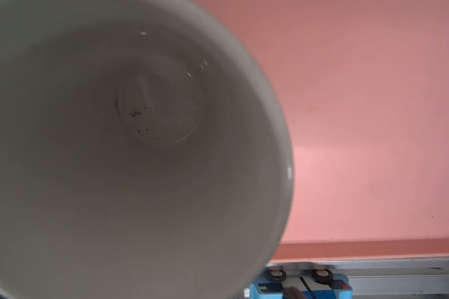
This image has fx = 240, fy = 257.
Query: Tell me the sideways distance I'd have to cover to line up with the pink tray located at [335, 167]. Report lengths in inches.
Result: Right 3.6 inches
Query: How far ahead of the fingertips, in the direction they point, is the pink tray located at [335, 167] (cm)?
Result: 8.3 centimeters
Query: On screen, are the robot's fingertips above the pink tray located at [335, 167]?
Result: No
